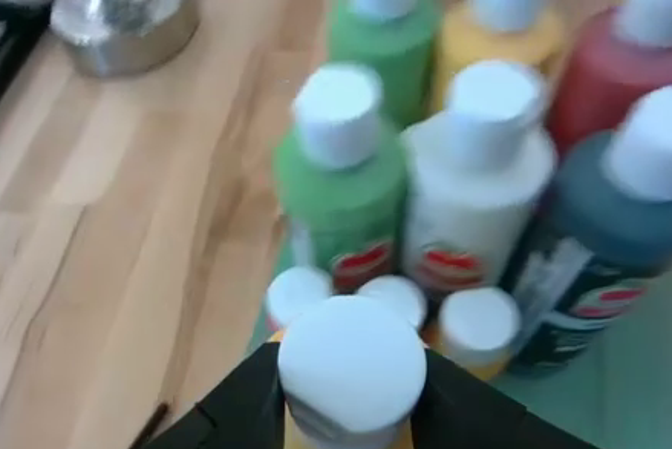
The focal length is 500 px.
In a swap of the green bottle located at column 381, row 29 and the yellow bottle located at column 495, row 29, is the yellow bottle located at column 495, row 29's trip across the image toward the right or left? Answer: left
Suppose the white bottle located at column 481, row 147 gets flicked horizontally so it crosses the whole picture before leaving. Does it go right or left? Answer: left
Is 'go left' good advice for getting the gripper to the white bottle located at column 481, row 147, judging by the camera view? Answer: no
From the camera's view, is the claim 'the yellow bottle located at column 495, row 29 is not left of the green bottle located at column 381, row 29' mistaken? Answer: no
